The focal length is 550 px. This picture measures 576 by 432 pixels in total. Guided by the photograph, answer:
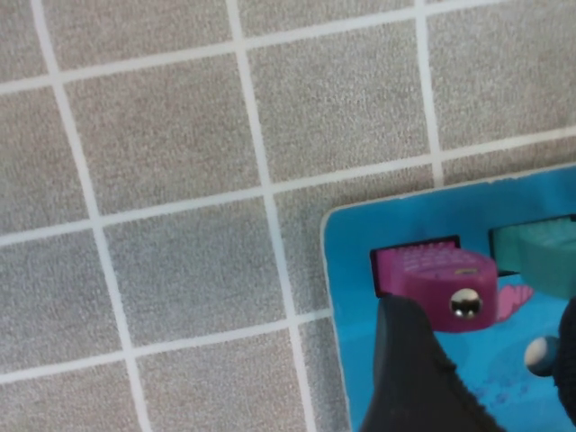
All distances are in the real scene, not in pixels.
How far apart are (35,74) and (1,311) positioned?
6.4cm

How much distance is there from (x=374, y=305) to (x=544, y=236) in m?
0.05

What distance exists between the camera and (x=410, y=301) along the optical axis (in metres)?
0.11

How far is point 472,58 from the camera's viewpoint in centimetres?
14.5

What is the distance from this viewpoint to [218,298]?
15.2cm

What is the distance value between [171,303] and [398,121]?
0.08 metres

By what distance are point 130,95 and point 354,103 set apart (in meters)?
0.06

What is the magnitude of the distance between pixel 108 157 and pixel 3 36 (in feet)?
0.13

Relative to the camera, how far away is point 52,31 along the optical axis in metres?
0.14

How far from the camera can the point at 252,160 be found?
0.15m

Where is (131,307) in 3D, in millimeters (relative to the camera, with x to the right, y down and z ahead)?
(-43, 24, 151)

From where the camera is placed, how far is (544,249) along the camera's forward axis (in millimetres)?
129

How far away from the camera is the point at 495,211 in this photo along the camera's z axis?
147mm

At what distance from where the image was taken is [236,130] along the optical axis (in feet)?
0.48

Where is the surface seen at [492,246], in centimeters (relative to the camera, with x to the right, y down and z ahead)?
(5.5, 0.7, 14.8)

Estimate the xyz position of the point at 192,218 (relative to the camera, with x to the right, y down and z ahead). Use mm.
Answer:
(-26, -1, 148)

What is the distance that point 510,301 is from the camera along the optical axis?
0.497 ft

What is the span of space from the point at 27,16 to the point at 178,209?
0.201 ft
